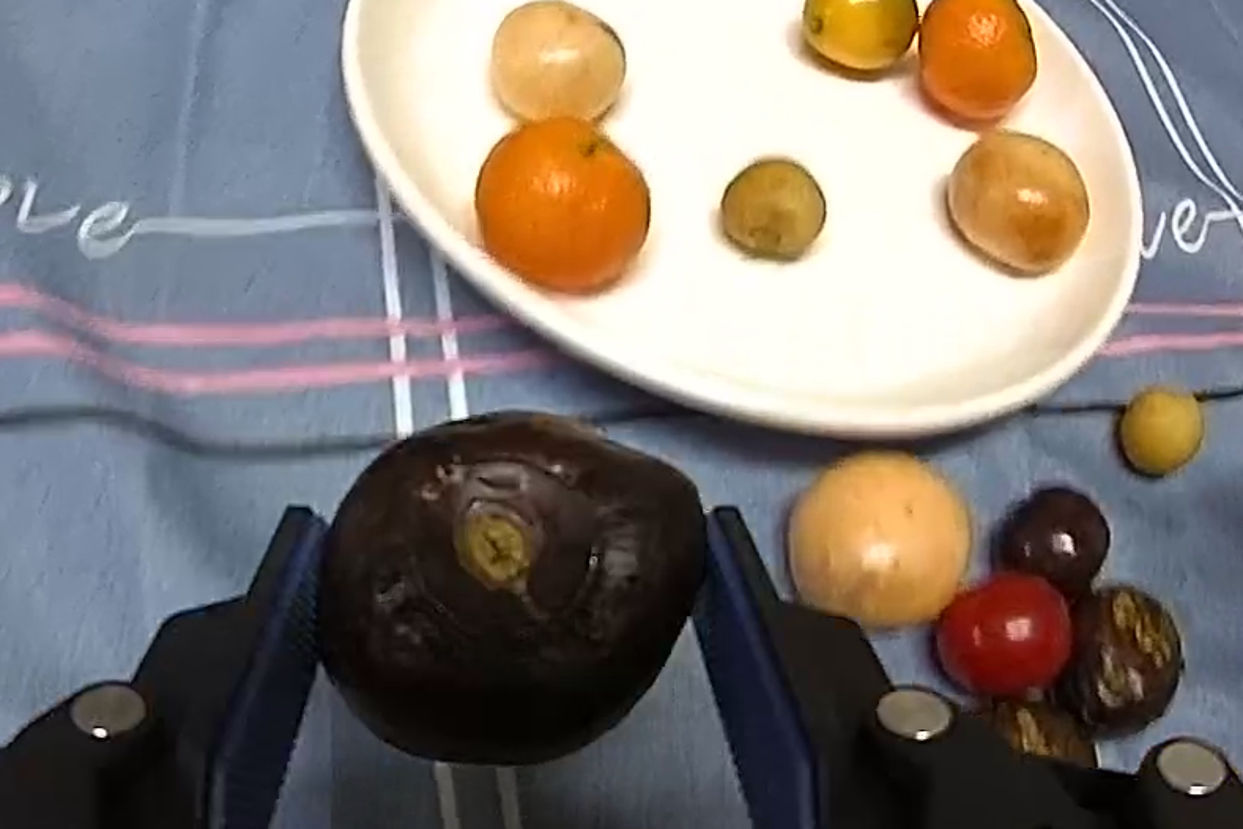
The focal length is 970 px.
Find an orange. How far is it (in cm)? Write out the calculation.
Position in the image: (555, 200)
Edge pixels: (483, 164), (641, 243)
Size in pixels = √((641 − 483)² + (243 − 164)²) = 177 px
Physical size ≈ 4.3 cm
Depth = focal length × physical size ÷ size in pixels = 970 × 4.3 ÷ 177 = 23.6 cm
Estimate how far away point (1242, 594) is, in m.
0.21
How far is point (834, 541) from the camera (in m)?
0.20
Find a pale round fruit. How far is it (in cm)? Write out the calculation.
Position in the image: (555, 59)
Edge pixels: (490, 60), (624, 60)
Size in pixels = 624 − 490 = 134 px
Physical size ≈ 3.9 cm
Depth = focal length × physical size ÷ size in pixels = 970 × 3.9 ÷ 134 = 28.2 cm
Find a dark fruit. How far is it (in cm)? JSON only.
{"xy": [511, 571], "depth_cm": 10.5}
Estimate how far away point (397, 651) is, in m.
0.10
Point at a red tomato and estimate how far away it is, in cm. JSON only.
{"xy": [1001, 634], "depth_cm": 19.0}
